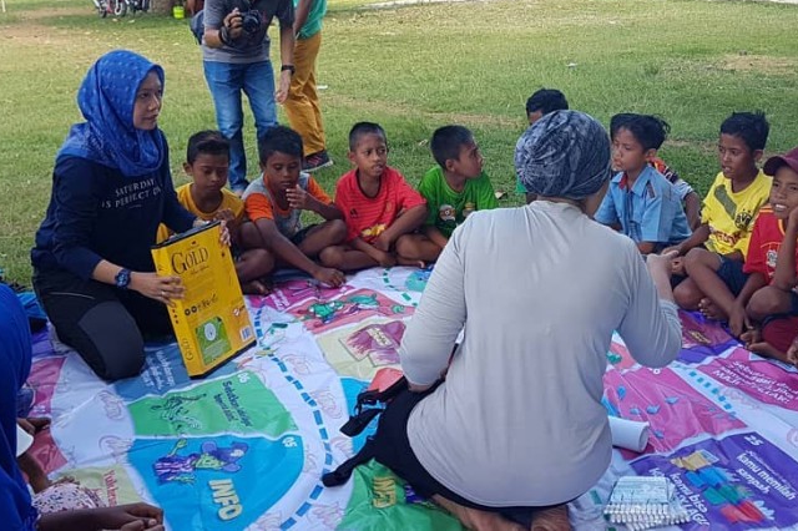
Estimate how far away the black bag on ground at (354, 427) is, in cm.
268.4
